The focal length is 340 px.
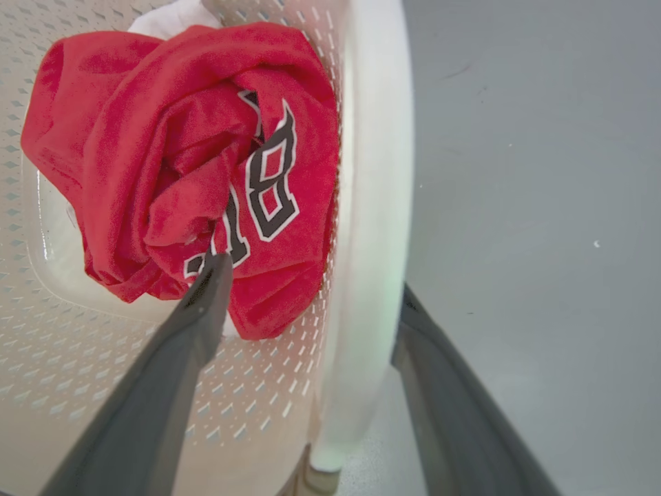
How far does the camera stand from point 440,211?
0.240 meters

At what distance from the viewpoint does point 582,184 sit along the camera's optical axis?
0.229 m

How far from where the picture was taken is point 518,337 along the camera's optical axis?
24.7 centimetres

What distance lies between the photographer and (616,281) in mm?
235

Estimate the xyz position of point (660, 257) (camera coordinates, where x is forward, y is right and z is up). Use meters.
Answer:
(0.230, 0.209, -0.006)

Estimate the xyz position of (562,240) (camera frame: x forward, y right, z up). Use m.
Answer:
(0.235, 0.150, 0.005)

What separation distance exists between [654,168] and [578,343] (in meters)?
0.120

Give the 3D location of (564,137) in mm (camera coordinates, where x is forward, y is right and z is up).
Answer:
(226, 146, 70)

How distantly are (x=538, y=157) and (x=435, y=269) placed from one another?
9.5cm

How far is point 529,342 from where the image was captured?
0.246 metres

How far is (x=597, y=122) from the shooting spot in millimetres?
222

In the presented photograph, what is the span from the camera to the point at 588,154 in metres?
0.226

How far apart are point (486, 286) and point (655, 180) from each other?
0.391ft

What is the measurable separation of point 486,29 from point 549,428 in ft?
0.896

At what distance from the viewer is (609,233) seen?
23.1cm

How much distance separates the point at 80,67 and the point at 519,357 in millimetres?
319

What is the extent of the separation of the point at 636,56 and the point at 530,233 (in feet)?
0.396

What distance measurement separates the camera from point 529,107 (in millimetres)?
225
